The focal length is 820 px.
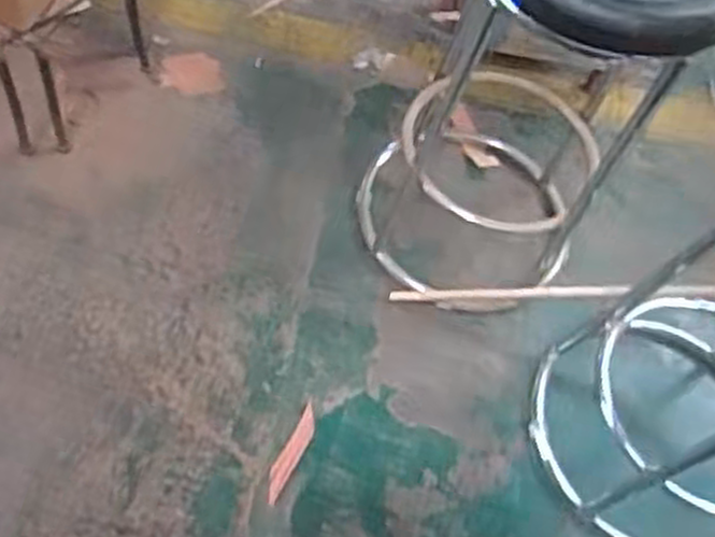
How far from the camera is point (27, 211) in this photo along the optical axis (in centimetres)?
148.1

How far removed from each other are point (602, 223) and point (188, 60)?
2.912 feet

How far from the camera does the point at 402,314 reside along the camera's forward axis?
5.039ft

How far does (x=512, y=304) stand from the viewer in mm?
1553

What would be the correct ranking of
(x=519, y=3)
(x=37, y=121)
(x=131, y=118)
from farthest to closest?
(x=131, y=118) > (x=37, y=121) > (x=519, y=3)

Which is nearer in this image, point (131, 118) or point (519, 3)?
point (519, 3)

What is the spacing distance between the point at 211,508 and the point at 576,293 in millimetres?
682

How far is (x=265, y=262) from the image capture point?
1522 mm

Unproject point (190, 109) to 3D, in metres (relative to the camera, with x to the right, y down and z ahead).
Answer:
(-0.351, -0.333, 1.659)

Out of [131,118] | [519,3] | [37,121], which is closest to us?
[519,3]

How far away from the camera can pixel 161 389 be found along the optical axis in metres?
1.371

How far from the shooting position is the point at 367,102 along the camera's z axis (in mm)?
1728

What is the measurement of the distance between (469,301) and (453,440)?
9.66 inches

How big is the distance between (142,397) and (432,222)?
653mm

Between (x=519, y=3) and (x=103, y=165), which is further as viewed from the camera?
(x=103, y=165)

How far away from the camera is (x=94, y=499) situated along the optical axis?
1285 millimetres

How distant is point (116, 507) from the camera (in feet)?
4.229

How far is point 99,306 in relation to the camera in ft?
4.685

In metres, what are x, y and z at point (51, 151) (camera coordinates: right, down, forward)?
(-0.620, -0.235, 1.565)

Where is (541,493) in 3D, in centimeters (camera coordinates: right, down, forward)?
(27.6, 34.9, 144.4)

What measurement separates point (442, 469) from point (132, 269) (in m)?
0.625

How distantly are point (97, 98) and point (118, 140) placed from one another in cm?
13.0
